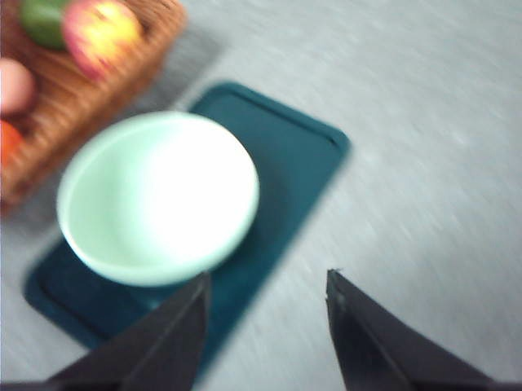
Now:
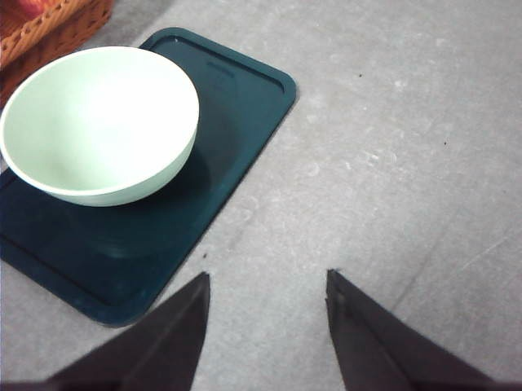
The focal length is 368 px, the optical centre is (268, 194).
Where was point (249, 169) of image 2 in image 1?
[302, 235]
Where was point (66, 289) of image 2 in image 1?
hidden
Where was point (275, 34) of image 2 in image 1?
[328, 85]
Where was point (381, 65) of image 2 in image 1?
[440, 118]
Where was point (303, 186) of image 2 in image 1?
[358, 254]
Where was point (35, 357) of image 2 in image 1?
out of view
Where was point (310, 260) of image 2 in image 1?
hidden
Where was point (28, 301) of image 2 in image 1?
hidden
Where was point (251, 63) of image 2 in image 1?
[304, 118]
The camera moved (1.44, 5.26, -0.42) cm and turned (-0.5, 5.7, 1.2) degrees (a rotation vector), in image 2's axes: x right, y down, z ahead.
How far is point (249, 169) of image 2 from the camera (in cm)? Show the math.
In image 1: (302, 235)
Lens distortion: small
Corrected for the turn = (302, 235) rotated by (0.5, -5.7, -1.2) degrees = (266, 231)
Shift in y = 231 - 169 = 62 px
Pixels from centre = 231 - 194 = 37 px
Depth = (focal length * move down - pixels from centre * move ahead) / shift = (368 * 5.26 - 37 * (-0.42)) / 62 = (1935.68 - (-15.54)) / 62 = 1951.22 / 62 = 31.5 cm
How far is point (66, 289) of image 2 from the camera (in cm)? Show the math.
In image 1: hidden, so can't triangulate
Estimated depth ~ 25.4 cm
